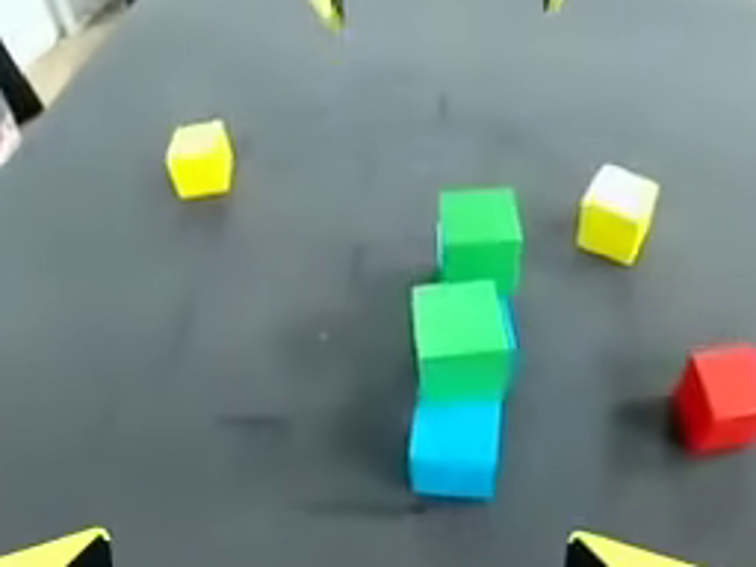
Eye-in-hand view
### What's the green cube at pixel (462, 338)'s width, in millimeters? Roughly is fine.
About 32mm.

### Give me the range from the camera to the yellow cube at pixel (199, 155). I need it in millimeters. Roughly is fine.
About 341mm.

